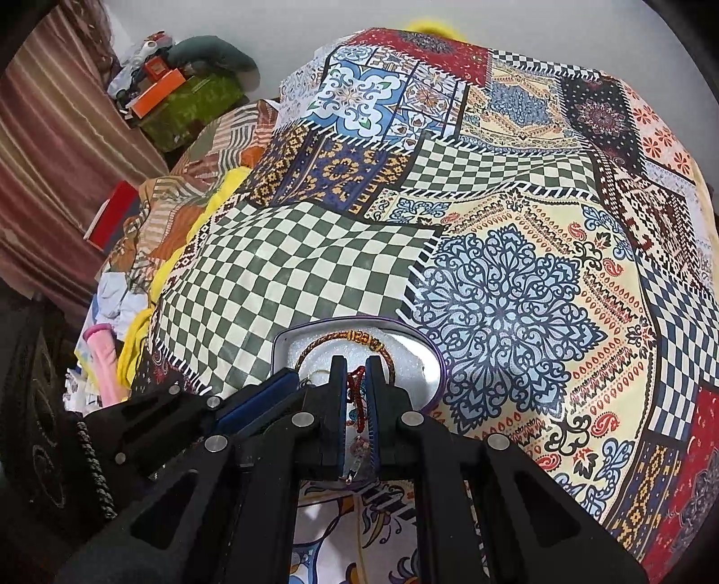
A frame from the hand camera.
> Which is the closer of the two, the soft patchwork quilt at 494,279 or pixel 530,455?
I'd say pixel 530,455.
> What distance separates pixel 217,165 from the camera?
0.691 m or so.
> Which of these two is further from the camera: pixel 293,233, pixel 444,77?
I think pixel 444,77.
